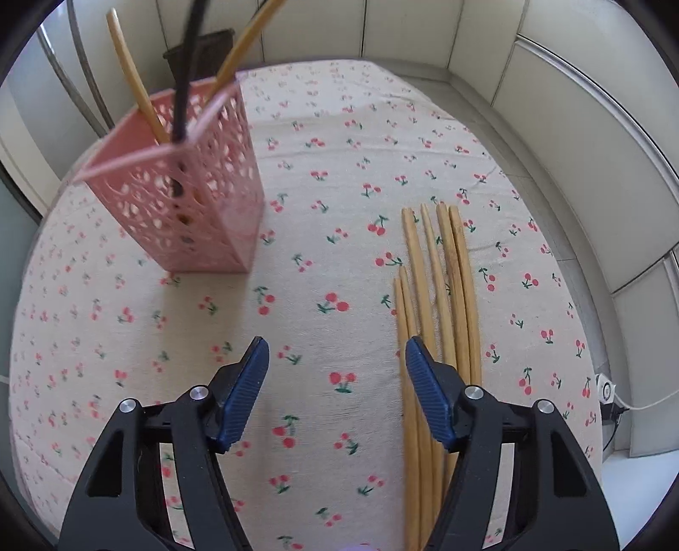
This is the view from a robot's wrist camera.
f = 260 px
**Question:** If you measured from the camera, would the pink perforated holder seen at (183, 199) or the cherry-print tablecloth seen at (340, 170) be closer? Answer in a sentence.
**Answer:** The pink perforated holder seen at (183, 199) and the cherry-print tablecloth seen at (340, 170) differ in depth, and the closer of them is the pink perforated holder.

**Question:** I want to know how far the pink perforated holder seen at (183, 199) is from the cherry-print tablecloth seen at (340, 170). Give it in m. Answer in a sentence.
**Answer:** The actual distance between the pink perforated holder seen at (183, 199) and the cherry-print tablecloth seen at (340, 170) is close to 0.139 m.

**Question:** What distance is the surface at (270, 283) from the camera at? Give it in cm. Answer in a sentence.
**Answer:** The camera sees the surface at (270, 283) at a depth of 15.7 cm.

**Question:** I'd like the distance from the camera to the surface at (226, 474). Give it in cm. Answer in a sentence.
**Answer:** The surface at (226, 474) has a depth from the camera of 10.4 cm.

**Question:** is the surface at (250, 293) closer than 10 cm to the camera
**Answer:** No

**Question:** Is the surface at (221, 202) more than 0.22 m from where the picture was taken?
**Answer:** No

